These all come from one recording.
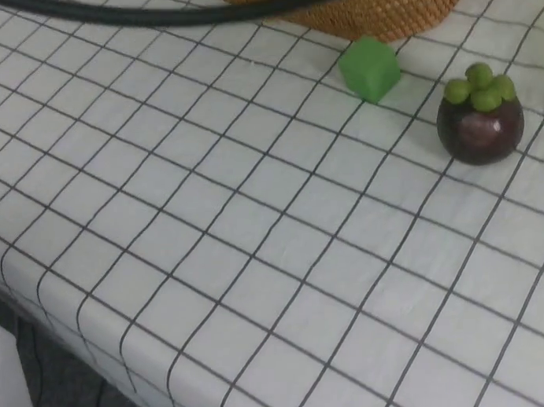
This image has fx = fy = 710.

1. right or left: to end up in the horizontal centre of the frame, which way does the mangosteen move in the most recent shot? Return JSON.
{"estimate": "left"}
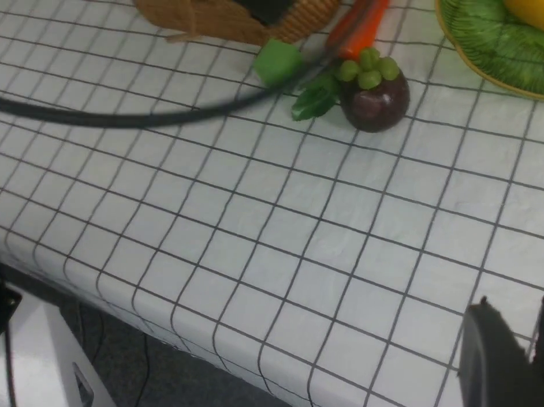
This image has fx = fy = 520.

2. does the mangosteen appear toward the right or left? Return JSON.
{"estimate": "right"}
